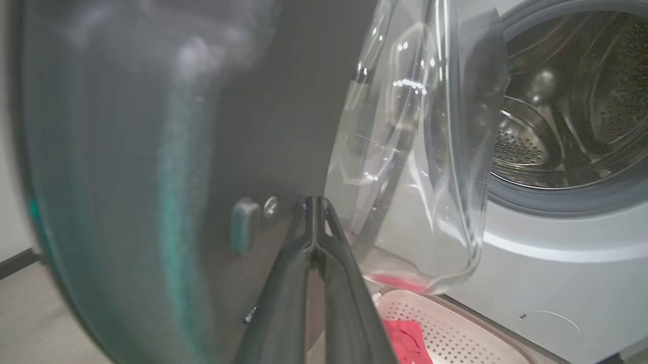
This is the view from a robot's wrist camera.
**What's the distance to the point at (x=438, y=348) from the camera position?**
19.2 inches.

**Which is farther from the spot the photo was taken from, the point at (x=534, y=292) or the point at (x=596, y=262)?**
The point at (x=534, y=292).

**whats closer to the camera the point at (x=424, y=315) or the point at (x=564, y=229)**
The point at (x=564, y=229).

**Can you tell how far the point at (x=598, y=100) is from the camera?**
20.4 inches.

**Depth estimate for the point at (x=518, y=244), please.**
18.1 inches.

